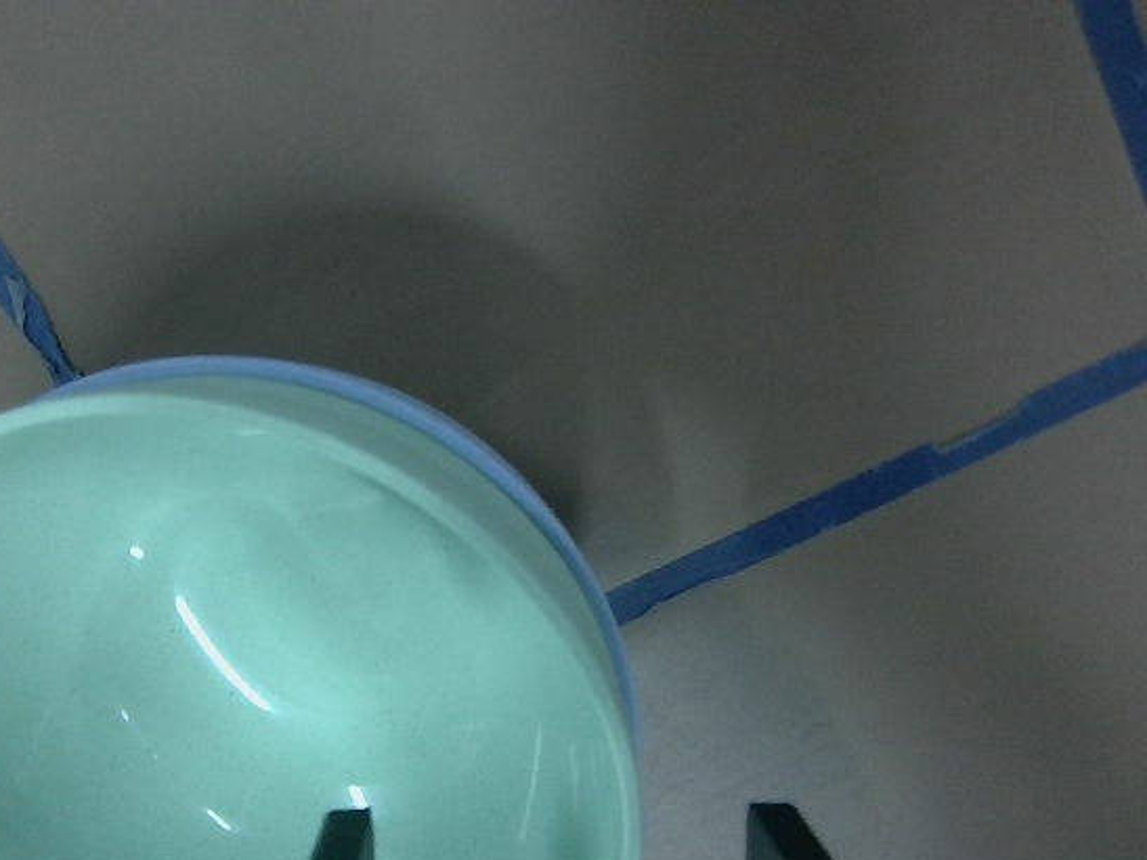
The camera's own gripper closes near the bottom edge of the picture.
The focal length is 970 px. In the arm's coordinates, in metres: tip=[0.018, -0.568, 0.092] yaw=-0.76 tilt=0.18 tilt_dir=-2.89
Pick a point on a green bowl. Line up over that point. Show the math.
Green bowl: at (179, 609)
Spot straight below the gripper: (567, 629)
Offset right in the image ≈ -0.094 m
Offset up in the image ≈ 0.012 m
Image right, in the arm's axes = (cos(yaw), sin(yaw)) = (cos(-0.76), sin(-0.76)) = (0.725, -0.689)
Image up, in the arm's axes = (-sin(yaw), cos(yaw)) = (0.689, 0.725)
Move = offset right · image right + offset up · image up = -0.094 · (0.725, -0.689) + 0.012 · (0.689, 0.725) = (-0.060, 0.073) m
Goal = tip + move = (0.018, -0.568) + (-0.060, 0.073) = (-0.042, -0.495) m
Length of the move = √((-0.060)² + 0.073²) = 0.094 m
Lined up before the move (within 0.02 m)? 0.094 ≥ 0.02, so no
